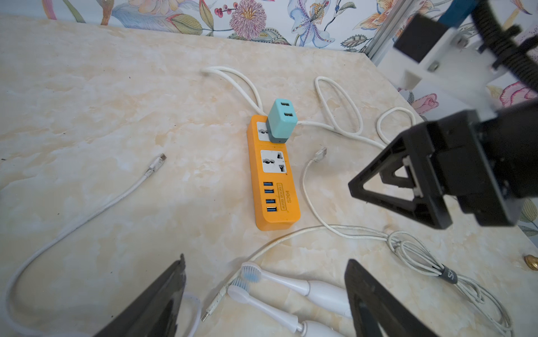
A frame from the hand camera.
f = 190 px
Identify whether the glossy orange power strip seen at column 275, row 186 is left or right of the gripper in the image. My answer: right.
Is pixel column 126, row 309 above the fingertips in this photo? No.
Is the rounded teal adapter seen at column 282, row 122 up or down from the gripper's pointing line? You'd move up.
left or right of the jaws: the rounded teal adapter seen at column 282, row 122 right
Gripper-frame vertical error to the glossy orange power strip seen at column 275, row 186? Go 4.3 cm down.
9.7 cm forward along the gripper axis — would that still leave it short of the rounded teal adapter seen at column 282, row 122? yes
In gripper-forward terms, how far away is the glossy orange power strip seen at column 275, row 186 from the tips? 13.8 cm along the approach axis.
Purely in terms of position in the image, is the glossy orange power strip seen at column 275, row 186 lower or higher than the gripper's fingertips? The glossy orange power strip seen at column 275, row 186 is higher in the image.
